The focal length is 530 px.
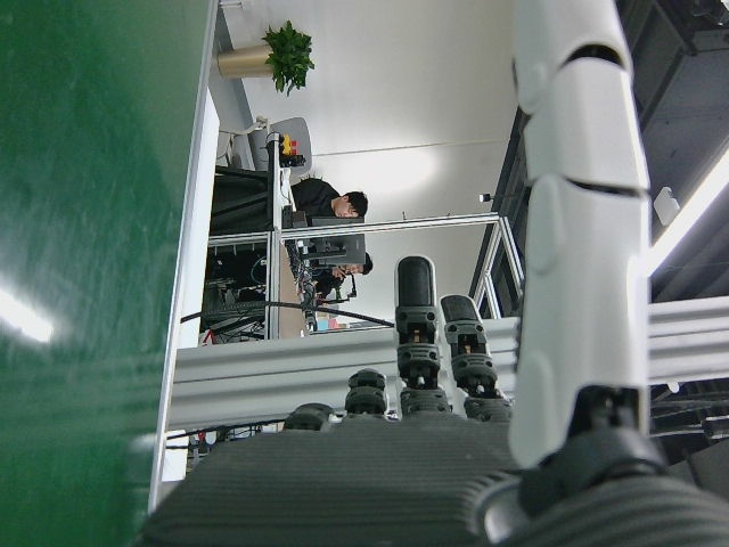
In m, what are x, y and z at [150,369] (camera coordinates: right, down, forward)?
(-0.112, 0.048, 0.276)

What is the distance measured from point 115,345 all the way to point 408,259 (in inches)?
5.36

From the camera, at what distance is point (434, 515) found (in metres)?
0.075

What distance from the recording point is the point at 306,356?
1.439 ft

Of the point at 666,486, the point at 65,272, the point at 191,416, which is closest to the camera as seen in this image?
the point at 666,486

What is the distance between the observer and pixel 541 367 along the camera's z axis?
0.073m

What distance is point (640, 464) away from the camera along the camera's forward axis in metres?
0.064

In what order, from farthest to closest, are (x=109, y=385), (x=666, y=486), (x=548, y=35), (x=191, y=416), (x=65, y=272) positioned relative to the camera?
(x=191, y=416)
(x=109, y=385)
(x=65, y=272)
(x=548, y=35)
(x=666, y=486)

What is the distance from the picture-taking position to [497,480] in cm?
8.1

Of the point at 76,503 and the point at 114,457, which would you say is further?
the point at 114,457

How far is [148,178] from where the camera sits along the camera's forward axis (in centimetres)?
28.7

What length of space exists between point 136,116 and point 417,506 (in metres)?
0.263

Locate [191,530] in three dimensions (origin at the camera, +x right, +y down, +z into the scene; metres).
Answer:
(-0.025, 0.036, 0.074)

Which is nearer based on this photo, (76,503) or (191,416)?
(76,503)

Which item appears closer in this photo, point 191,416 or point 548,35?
point 548,35

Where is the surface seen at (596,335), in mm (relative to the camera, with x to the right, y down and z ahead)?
(30, 8, 69)

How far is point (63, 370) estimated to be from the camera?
0.190 m

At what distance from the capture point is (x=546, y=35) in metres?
0.086

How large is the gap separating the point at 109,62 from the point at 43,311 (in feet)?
0.434

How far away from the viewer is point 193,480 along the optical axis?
84 mm

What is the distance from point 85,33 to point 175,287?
149mm
